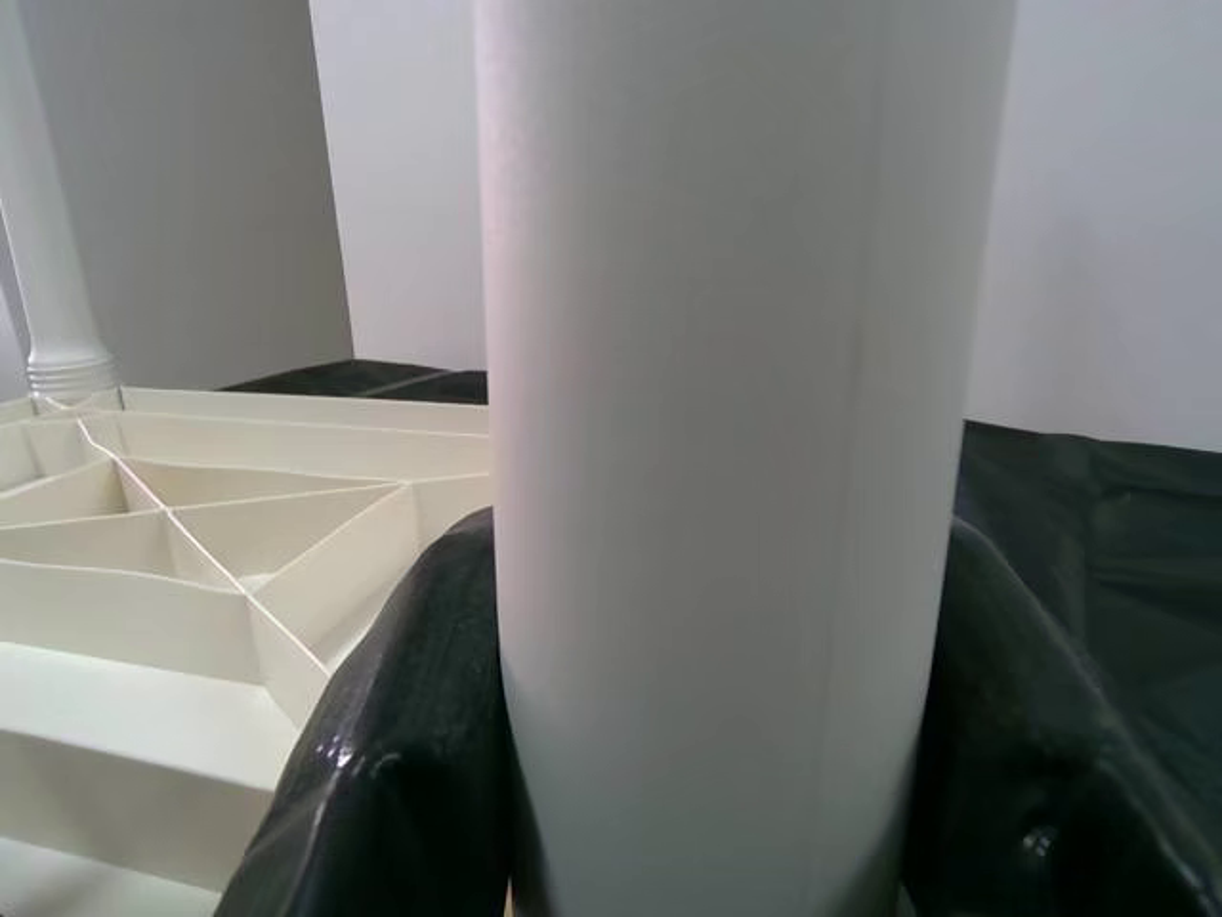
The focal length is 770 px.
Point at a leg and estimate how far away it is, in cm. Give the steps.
Pixel: (736, 383)
Opposite edges: (495, 458), (957, 458)
Size in pixels = 957 - 495 = 462 px
Actual size ≈ 3.5 cm
Depth = focal length * actual size / size in pixels = 770 * 3.5 / 462 = 5.8 cm
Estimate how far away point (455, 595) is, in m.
0.065
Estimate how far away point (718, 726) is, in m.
0.056
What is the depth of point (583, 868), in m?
0.060
